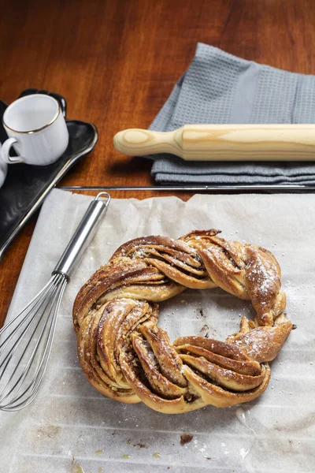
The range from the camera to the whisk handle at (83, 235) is 101 cm.
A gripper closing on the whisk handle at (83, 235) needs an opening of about 2 cm.
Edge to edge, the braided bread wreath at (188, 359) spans 21 cm.
